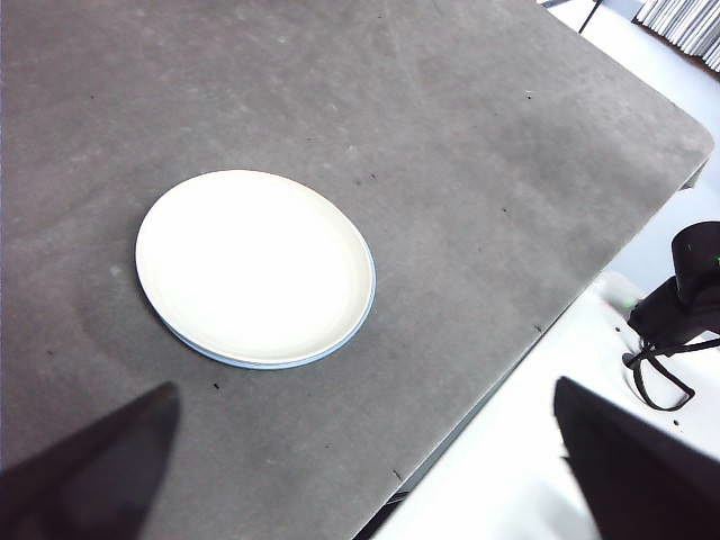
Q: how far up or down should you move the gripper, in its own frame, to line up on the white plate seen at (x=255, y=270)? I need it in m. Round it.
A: 0.09 meters down
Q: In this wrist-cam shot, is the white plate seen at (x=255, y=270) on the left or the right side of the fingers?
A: left
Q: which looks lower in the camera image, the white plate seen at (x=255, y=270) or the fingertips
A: the fingertips
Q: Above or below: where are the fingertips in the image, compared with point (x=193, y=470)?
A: above
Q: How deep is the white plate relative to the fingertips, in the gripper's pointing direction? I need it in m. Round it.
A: about 0.33 meters
